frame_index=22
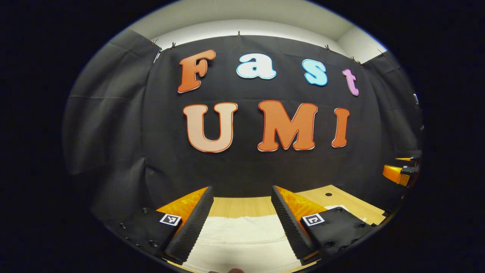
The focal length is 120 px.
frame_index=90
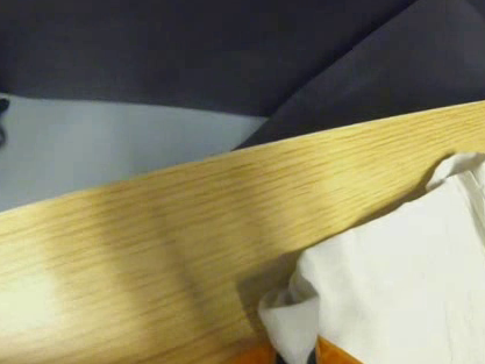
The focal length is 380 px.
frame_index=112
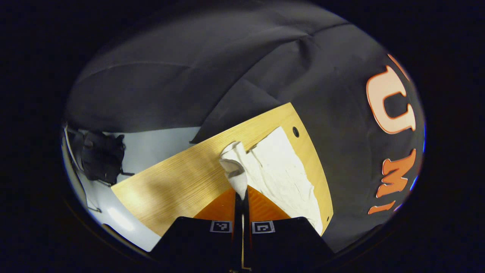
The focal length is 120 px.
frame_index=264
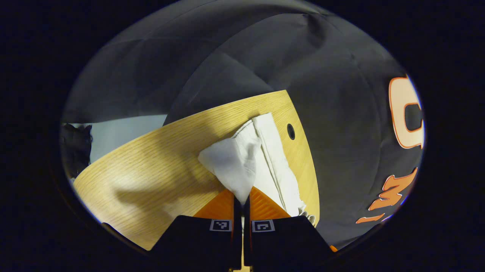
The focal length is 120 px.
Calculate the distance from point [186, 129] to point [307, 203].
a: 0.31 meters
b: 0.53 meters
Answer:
b
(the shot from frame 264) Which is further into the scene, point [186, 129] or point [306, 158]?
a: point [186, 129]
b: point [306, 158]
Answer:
b
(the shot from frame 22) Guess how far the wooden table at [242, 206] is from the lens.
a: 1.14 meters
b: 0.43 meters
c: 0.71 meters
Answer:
c
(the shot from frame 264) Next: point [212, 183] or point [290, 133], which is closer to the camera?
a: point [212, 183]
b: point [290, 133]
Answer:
a
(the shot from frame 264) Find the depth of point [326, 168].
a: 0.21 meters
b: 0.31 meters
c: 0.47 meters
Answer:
c
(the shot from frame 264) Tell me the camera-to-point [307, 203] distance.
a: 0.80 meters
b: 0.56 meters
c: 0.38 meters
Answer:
c
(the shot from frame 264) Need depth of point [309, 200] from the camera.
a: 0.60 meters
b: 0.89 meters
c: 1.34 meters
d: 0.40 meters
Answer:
d
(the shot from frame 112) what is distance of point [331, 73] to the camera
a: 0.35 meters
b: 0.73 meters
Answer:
a
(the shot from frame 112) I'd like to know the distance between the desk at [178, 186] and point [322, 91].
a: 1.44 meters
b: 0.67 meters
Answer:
b
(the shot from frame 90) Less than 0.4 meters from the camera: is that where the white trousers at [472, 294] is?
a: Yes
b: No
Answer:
a
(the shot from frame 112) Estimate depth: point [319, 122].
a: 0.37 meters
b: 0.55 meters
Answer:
b
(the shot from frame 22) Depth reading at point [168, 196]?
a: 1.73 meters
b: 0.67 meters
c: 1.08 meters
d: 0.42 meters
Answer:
b
